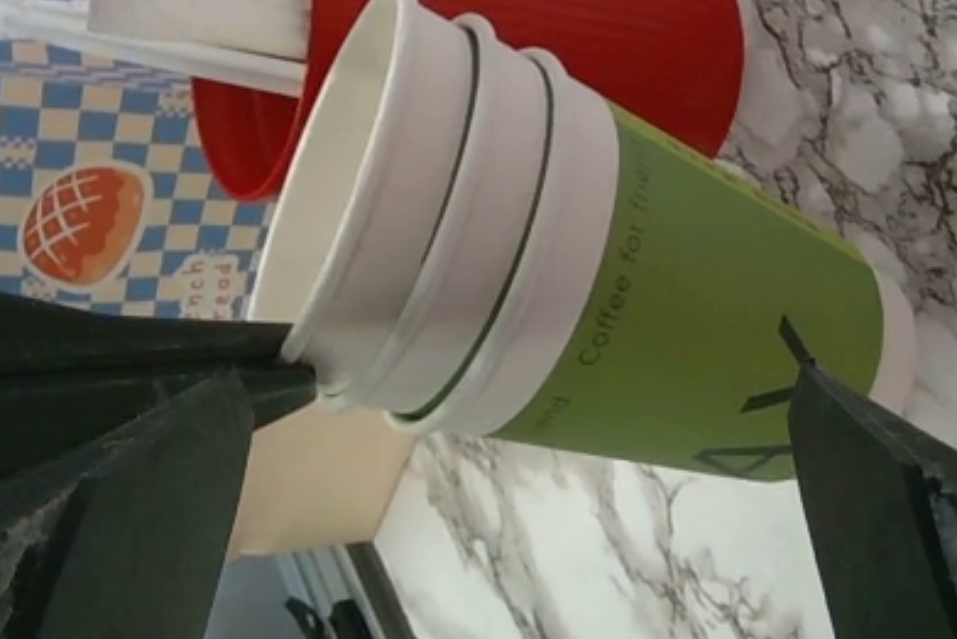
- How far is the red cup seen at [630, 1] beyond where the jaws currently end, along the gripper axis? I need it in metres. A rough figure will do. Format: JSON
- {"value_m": 0.17}
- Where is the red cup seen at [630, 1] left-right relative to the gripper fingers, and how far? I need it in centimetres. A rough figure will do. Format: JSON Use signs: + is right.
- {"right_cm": 3}
